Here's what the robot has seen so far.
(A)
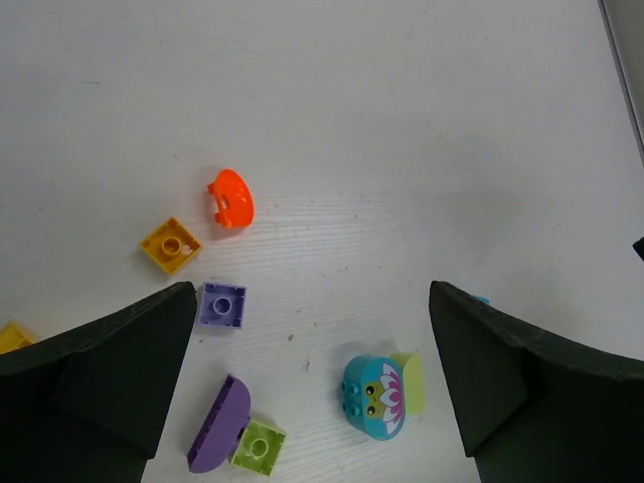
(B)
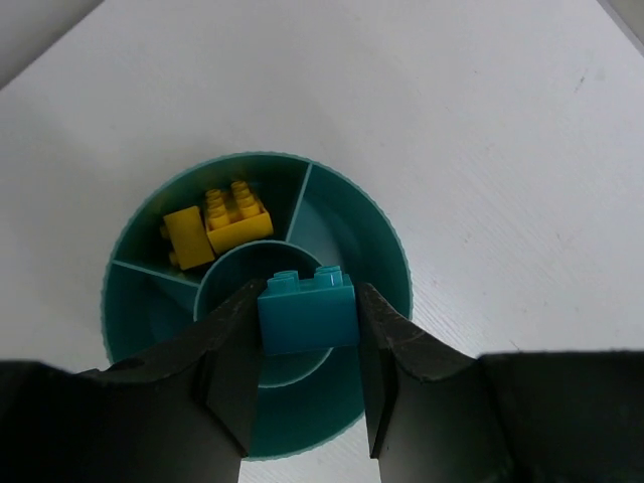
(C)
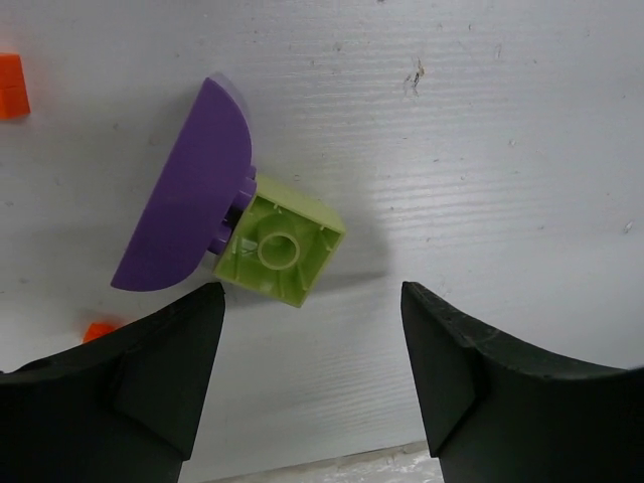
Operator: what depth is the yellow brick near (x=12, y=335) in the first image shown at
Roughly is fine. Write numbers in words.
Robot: Twenty-four centimetres.
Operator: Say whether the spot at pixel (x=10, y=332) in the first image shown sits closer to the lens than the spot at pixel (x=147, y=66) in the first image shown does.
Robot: Yes.
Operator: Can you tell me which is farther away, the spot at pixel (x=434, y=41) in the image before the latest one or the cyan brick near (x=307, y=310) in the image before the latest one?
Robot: The spot at pixel (x=434, y=41) in the image before the latest one.
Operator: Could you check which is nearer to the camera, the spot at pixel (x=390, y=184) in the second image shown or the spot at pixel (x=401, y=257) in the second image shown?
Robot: The spot at pixel (x=401, y=257) in the second image shown.
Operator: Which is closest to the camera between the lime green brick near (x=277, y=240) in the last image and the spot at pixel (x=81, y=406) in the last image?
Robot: The spot at pixel (x=81, y=406) in the last image.
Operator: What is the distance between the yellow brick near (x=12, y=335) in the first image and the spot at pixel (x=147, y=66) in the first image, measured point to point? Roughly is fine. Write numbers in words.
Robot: Twenty-two centimetres.
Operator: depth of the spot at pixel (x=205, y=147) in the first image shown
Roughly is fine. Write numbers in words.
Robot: Thirty-three centimetres.
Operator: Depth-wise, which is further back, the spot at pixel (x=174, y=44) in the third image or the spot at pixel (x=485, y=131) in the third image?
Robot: The spot at pixel (x=485, y=131) in the third image.
